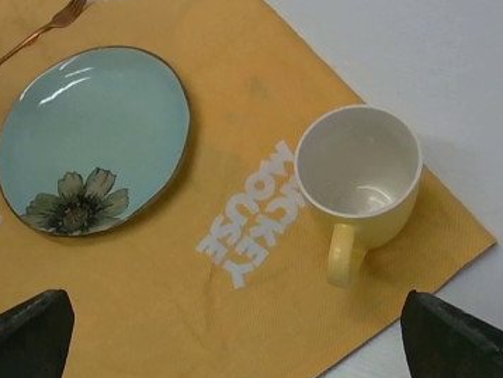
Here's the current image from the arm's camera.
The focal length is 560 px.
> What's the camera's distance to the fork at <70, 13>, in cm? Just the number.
59.7
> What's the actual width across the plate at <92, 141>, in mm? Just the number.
194
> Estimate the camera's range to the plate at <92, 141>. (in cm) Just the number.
52.4
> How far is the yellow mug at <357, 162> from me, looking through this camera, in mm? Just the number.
412
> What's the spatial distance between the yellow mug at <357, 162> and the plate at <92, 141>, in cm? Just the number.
25.4
